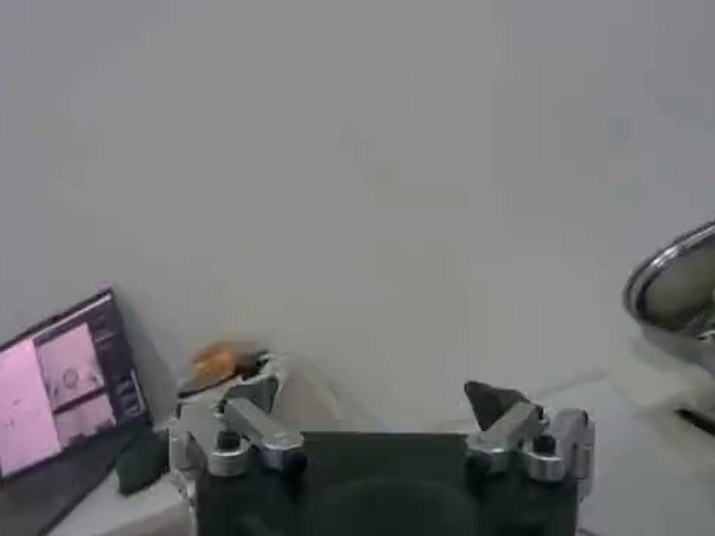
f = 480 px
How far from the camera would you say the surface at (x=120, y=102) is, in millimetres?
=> About 768 mm
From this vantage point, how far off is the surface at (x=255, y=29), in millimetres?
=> About 702 mm
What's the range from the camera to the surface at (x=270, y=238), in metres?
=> About 0.768 m
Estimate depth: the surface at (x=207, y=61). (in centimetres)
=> About 72.6 cm
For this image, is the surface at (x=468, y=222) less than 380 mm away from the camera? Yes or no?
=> No
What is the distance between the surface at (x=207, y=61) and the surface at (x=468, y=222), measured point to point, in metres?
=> About 0.463 m
